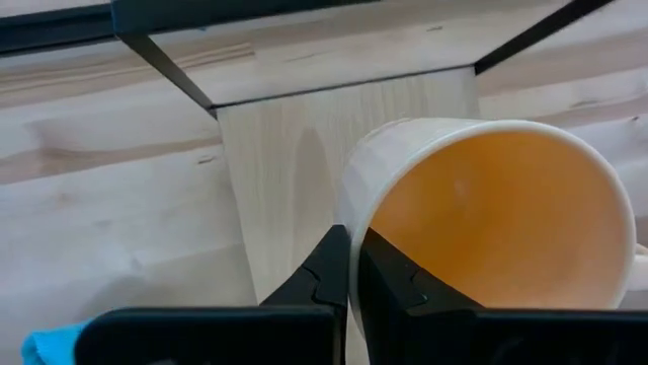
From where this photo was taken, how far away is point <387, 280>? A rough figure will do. 0.07 m
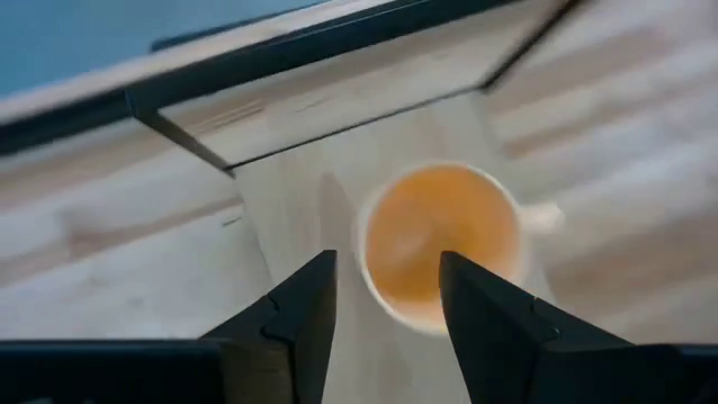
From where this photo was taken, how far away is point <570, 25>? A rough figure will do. 0.35 m
